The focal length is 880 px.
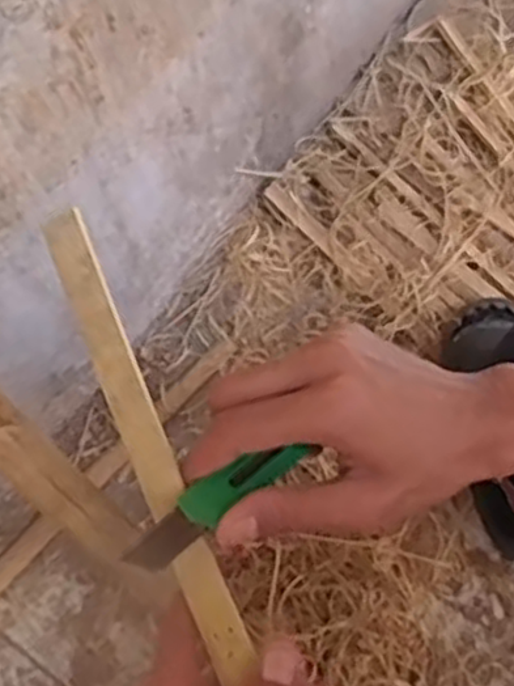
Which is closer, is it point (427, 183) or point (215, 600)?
point (215, 600)

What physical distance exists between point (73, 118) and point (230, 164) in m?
0.296

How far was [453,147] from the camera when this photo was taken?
1.134 m

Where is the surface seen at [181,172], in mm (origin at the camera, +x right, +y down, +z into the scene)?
(-85, -193, 999)

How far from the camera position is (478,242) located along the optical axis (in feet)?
3.485

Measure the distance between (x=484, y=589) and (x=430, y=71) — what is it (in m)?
0.688

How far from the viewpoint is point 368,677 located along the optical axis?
84.5cm

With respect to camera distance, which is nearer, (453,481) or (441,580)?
(453,481)

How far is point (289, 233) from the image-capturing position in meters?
1.122

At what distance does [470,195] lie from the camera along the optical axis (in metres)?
1.082

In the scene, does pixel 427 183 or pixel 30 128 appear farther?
pixel 427 183

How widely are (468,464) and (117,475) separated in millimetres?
696

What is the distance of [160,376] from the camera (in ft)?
3.551

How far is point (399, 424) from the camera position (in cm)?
38.8

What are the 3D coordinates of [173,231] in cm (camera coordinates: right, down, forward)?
(-9.8, -13.2, 104.4)

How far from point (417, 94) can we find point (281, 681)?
963 mm

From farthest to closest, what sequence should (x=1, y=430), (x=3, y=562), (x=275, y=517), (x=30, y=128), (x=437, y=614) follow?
(x=3, y=562) > (x=437, y=614) > (x=30, y=128) > (x=1, y=430) > (x=275, y=517)

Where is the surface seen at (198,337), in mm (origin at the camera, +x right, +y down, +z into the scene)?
(-71, -8, 1096)

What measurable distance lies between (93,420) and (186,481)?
0.689m

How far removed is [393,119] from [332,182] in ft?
0.425

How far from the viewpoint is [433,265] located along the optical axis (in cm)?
103.3

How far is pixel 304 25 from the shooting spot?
3.443 feet

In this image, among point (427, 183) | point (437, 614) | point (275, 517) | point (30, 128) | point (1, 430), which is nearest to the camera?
point (275, 517)
